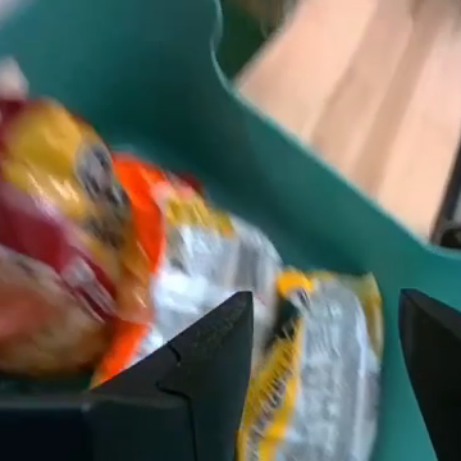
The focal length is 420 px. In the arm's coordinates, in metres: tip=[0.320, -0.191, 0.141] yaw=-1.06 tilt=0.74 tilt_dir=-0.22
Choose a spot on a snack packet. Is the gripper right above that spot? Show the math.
Snack packet: at (44, 243)
Going straight down, the gripper lands at: (168, 309)
Offset right in the picture ≈ -0.066 m
Offset up in the picture ≈ 0.021 m
Picture right, in the arm's axes = (cos(yaw), sin(yaw)) = (cos(-1.06), sin(-1.06)) = (0.489, -0.872)
Picture up, in the arm's axes = (-sin(yaw), cos(yaw)) = (0.872, 0.489)
Move = offset right × picture right + offset up × picture up = -0.066 × (0.489, -0.872) + 0.021 × (0.872, 0.489) = (-0.014, 0.068) m
New position = tip + move = (0.320, -0.191) + (-0.014, 0.068) = (0.306, -0.123) m
Length of the move = √((-0.014)² + 0.068²) = 0.069 m
Lined up (within 0.02 m)? 0.069 ≥ 0.02, so no
